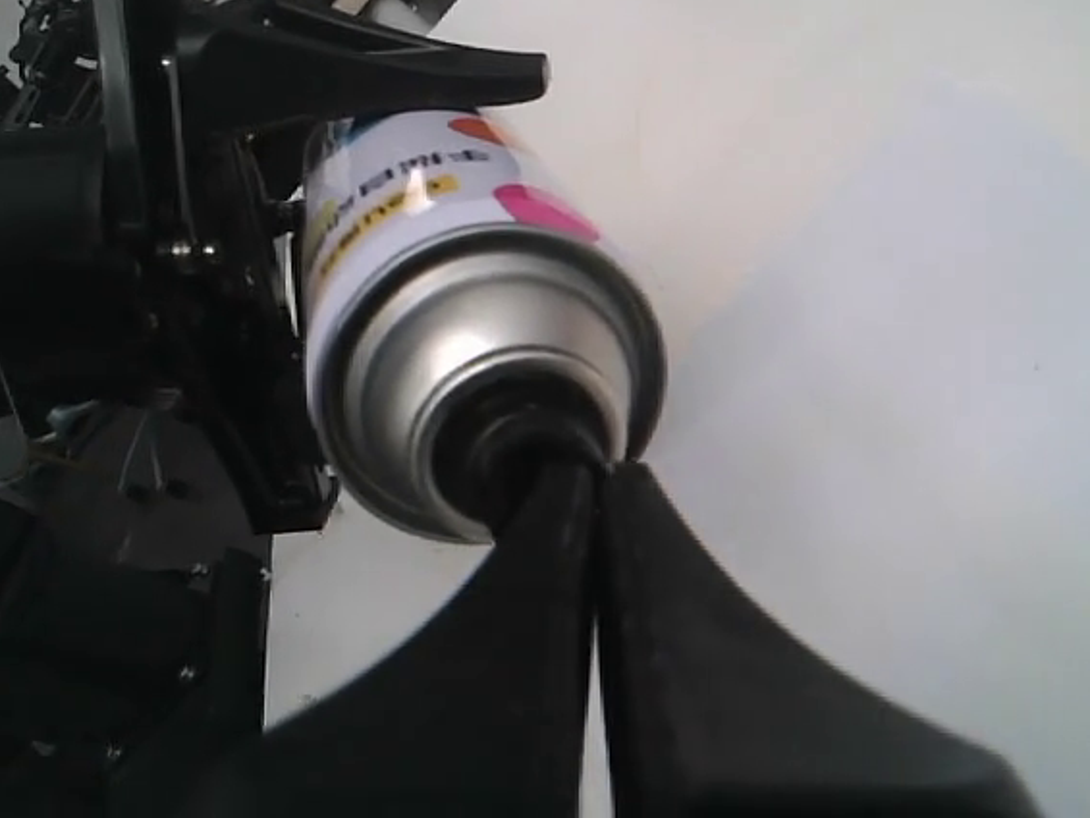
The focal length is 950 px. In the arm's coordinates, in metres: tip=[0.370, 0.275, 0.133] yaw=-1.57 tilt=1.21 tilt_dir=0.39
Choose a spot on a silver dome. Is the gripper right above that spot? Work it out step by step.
Silver dome: at (508, 423)
Where the gripper would land: (1087, 802)
Gap right in the picture ≈ -0.004 m
Gap up in the picture ≈ 0.020 m
Picture right, in the arm's axes = (cos(yaw), sin(yaw)) = (cos(-1.57), sin(-1.57)) = (0.001, -1.000)
Picture up, in the arm's axes = (-sin(yaw), cos(yaw)) = (1.000, 0.001)
Move = gap right * picture right + gap up * picture up = -0.004 * (0.001, -1.000) + 0.020 * (1.000, 0.001) = (0.020, 0.004) m
Target = tip + move = (0.370, 0.275) + (0.020, 0.004) = (0.390, 0.279) m
Distance to move = sqrt(0.020^2 + 0.004^2) = 0.02040 m
Lined up (within 0.02 m)? 0.02040 >= 0.02, so no
